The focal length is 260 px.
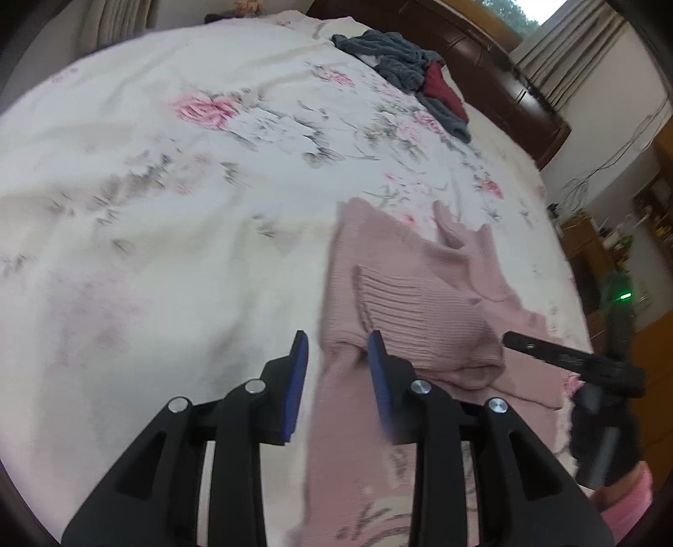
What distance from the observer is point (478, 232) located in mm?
433

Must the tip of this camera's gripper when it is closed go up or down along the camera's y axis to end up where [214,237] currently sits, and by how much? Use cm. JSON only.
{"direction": "up", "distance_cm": 6.5}

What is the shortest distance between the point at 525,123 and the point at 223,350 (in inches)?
72.79

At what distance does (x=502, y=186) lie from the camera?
0.685m

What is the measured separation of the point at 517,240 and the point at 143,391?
27.85 inches

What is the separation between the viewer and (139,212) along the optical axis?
0.505ft

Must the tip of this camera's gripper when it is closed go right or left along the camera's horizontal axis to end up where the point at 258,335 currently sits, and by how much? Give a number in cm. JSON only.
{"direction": "left", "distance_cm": 5.5}

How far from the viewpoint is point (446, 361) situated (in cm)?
22.7

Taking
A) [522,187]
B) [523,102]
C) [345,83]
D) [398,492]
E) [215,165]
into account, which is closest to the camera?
[398,492]

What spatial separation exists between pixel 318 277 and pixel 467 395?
20.4 cm

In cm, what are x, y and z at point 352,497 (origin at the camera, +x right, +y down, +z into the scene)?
(1.0, 15.3, 13.0)

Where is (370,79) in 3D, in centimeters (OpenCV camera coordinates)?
(9.7, -59.1, 60.8)

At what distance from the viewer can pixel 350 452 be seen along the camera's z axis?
0.152 m

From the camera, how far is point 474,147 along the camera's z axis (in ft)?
2.439

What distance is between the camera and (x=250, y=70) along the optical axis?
34.9 cm

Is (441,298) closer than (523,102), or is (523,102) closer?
(441,298)

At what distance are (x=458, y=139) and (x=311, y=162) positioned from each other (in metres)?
0.659

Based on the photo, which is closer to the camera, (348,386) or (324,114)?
(348,386)

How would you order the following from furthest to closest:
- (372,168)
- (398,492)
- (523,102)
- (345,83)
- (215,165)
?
(523,102)
(345,83)
(372,168)
(215,165)
(398,492)

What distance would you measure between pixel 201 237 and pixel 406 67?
978 millimetres

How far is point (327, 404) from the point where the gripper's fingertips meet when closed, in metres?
0.066

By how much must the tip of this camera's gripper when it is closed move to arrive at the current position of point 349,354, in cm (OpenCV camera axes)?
(0.9, 2.5, 6.1)

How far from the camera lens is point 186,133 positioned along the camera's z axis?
211 millimetres

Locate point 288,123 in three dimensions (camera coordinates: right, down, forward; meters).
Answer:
(-0.072, -0.220, 0.320)

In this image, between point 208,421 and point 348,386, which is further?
point 348,386

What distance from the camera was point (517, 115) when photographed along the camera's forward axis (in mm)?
1068

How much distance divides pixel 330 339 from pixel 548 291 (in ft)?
1.891
